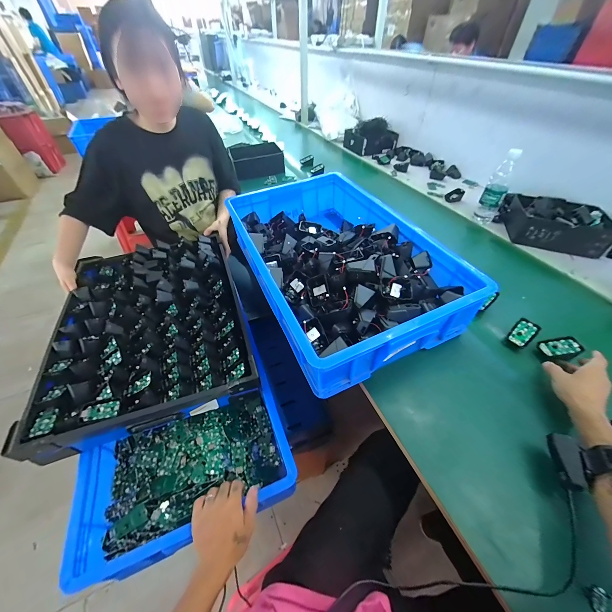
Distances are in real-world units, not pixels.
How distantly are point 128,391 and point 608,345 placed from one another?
1209 mm

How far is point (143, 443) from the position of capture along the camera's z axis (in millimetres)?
607

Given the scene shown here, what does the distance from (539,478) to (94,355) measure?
0.920 meters

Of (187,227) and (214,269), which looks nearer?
(214,269)

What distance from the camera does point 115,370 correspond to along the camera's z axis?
0.594m

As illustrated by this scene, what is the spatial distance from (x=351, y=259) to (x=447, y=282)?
22.1cm

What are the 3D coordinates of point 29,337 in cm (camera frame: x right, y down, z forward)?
(-152.4, 17.1, 145.9)

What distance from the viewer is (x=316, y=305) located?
55.3cm

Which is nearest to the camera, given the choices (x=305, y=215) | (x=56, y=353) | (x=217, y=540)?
(x=217, y=540)

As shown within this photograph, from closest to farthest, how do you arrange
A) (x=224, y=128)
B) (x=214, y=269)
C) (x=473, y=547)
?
(x=473, y=547) → (x=214, y=269) → (x=224, y=128)

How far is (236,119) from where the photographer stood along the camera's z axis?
1894mm

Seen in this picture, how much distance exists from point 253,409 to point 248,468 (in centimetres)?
14.0

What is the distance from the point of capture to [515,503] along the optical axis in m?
0.408

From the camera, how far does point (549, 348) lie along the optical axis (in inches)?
22.71

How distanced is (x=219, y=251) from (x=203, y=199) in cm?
24.8

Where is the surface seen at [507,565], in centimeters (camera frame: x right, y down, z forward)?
(27.5, 35.4, 36.2)

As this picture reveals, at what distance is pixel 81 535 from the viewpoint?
18.18 inches

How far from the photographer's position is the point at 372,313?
20.94 inches

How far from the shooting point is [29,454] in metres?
0.472

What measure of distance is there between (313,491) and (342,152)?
69.03 inches

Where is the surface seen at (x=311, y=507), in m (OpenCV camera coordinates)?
(0.022, 0.764, 1.006)

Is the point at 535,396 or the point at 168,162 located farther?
the point at 168,162

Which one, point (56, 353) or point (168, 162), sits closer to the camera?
point (56, 353)
